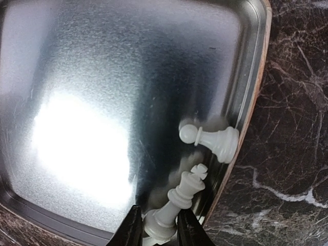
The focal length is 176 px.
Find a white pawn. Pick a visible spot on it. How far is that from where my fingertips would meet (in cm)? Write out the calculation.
Where the fingertips would meet: pixel (159, 212), depth: about 9.4 cm
White pawn: pixel (211, 140), depth: about 7.2 cm
Forward = object depth - fingertip depth = 7.2 - 9.4 = -2.2 cm
Right of the fingertips: about 2.2 cm
Down from the fingertips: about -4.5 cm
Distance = sqrt(forward^2 + right^2 + down^2) = sqrt((-2.2)^2 + 2.2^2 + (-4.5)^2) = 5.5 cm
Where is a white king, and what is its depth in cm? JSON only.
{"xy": [177, 205], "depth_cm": 8.3}
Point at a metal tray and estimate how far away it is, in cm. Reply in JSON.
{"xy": [103, 61], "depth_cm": 7.4}
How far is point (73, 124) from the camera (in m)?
0.084
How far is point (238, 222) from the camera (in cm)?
9.6
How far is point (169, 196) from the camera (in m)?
0.084
